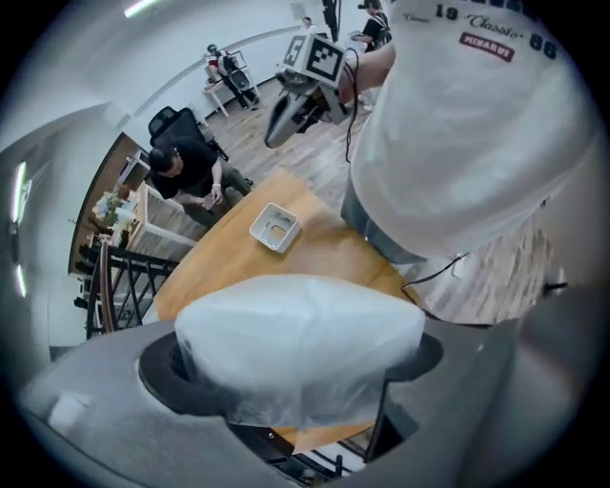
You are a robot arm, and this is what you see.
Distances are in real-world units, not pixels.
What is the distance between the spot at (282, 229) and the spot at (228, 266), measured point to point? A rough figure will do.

Around 26 cm

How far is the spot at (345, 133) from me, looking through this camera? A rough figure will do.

Around 158 cm

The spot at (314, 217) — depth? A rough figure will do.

Around 51 cm

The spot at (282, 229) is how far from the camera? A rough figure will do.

Around 51 cm

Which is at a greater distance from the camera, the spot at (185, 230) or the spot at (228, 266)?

The spot at (185, 230)

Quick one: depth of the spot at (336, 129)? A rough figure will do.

Around 164 cm

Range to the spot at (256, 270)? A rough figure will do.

Around 49 cm

